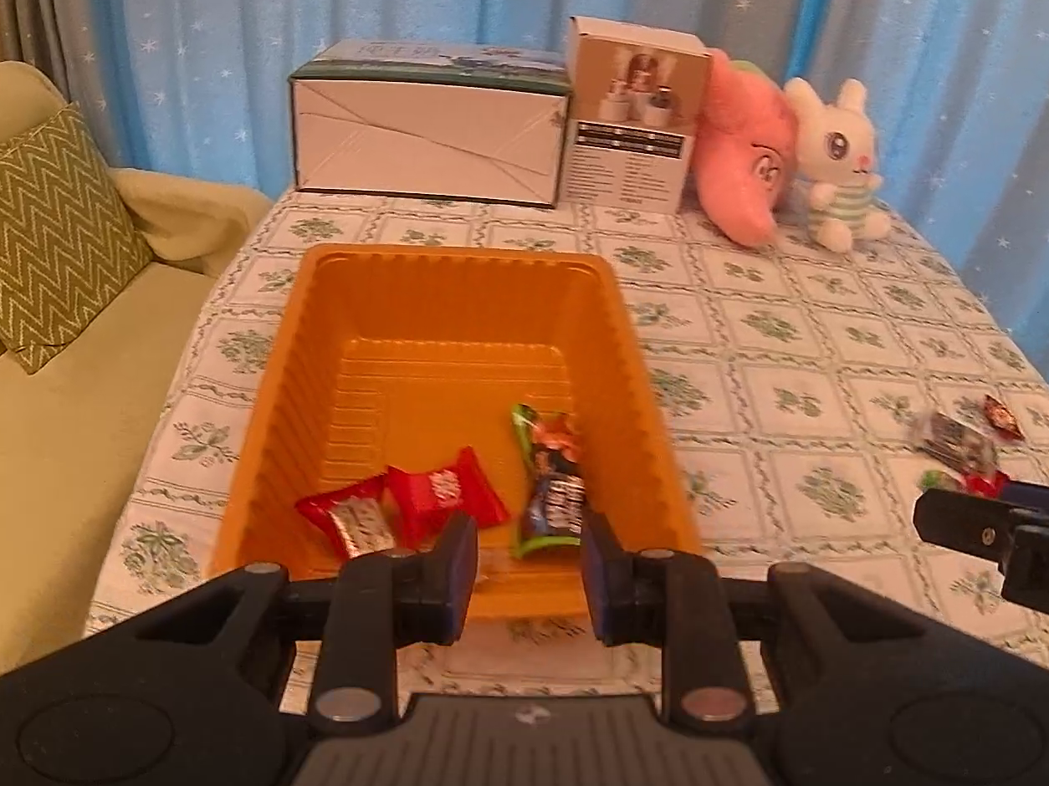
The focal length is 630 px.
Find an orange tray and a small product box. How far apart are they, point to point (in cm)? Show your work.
Orange tray: pixel (406, 356), depth ~ 43.5 cm
Small product box: pixel (411, 119), depth ~ 55.9 cm
Gap across the image ~ 23.4 cm
Depth gap = 55.9 - 43.5 = 12.4 cm
Total distance = sqrt(gap across the image**2 + depth gap**2) = sqrt(23.4**2 + 12.4**2) = 26.5 cm
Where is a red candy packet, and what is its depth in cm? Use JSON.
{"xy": [424, 496], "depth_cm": 31.1}
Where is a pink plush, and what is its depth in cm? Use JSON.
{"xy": [745, 126], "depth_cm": 60.2}
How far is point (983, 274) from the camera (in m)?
0.864
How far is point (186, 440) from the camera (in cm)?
34.9
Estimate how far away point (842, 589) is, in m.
0.082
